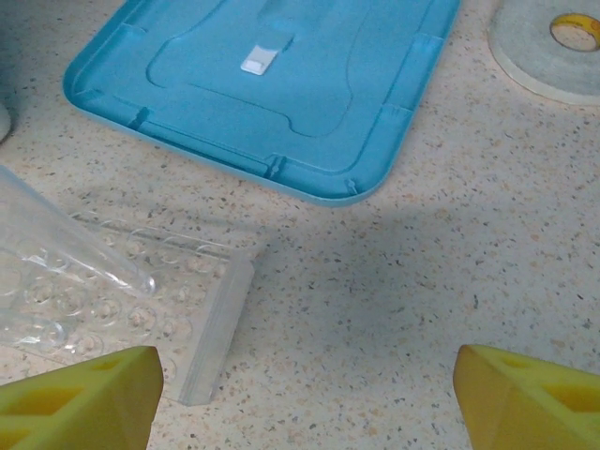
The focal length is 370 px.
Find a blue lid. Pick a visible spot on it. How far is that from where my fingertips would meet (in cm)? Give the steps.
Where the fingertips would meet: pixel (306, 365), depth ≈ 9.3 cm
Blue lid: pixel (292, 94), depth ≈ 26.2 cm
Ahead = object depth − fingertip depth = 26.2 − 9.3 = 16.9 cm
Right of the fingertips ≈ -0.7 cm
Down from the fingertips ≈ -13.1 cm
Distance = √(ahead² + right² + down²) = √(16.9² + (-0.7)² + (-13.1)²) = 21.4 cm
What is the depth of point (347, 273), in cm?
21.4
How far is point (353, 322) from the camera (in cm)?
20.2
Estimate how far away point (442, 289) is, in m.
0.208
